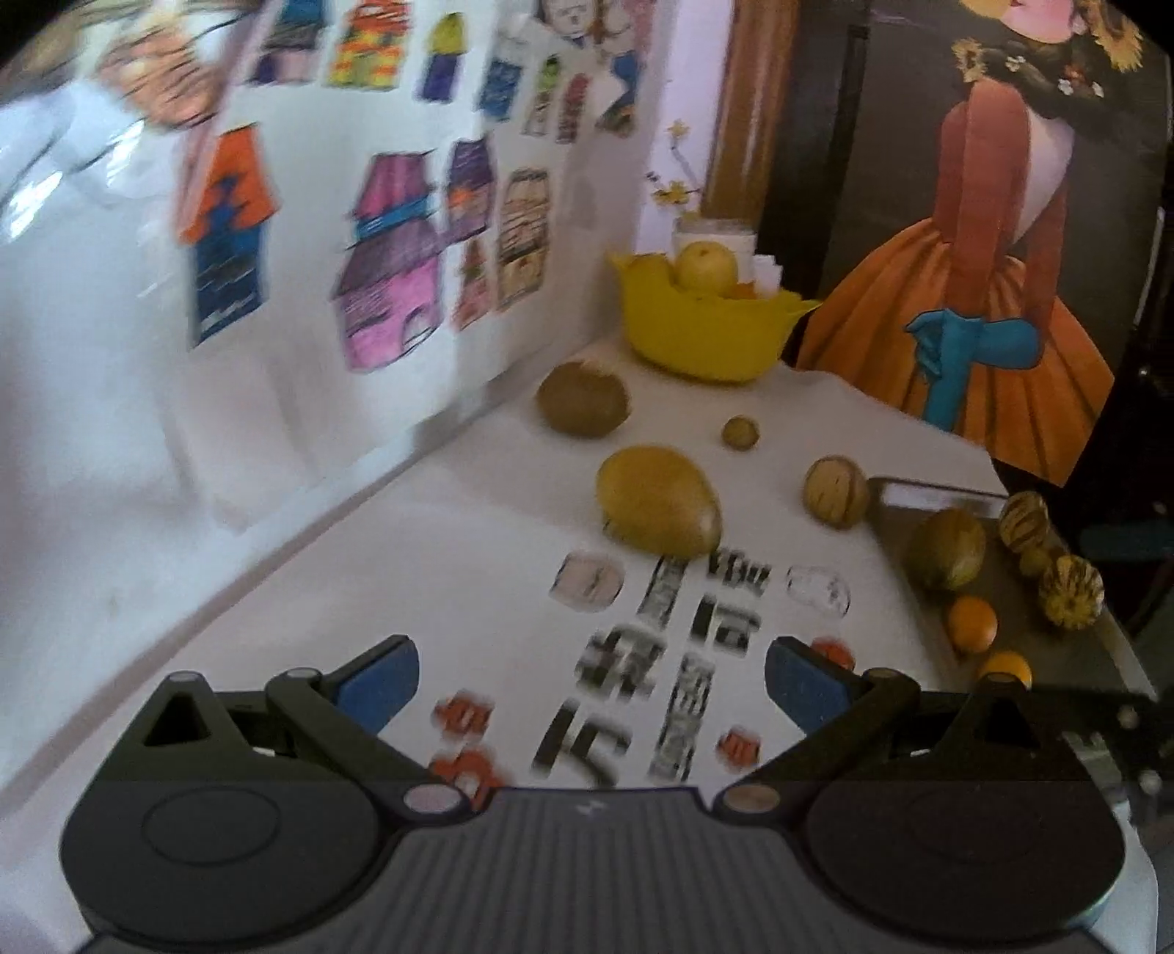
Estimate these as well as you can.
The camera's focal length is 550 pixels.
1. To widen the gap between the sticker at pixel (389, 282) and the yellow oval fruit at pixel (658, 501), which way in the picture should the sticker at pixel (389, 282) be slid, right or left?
left
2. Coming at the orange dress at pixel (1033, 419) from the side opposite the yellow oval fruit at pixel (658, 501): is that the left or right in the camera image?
right
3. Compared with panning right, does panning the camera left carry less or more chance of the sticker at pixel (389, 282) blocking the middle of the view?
more
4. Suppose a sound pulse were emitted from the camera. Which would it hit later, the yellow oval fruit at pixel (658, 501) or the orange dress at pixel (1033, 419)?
the orange dress
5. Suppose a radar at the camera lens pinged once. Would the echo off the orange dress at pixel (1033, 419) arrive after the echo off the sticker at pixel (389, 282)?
yes
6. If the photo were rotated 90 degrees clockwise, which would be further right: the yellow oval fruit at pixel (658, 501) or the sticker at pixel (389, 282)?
the sticker
